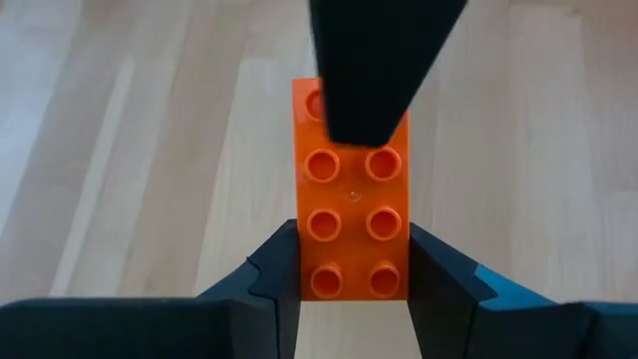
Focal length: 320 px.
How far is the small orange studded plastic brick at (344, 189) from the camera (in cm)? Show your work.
Actual span ~ 3.0 cm
Opposite edges: (297, 189), (408, 189)
Span in pixels = 408 - 297 = 111 px
Depth = focal length * actual span / span in pixels = 320 * 3.0 / 111 = 8.6 cm
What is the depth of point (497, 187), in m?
0.20
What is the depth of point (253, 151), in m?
0.22
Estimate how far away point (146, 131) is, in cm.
23.1
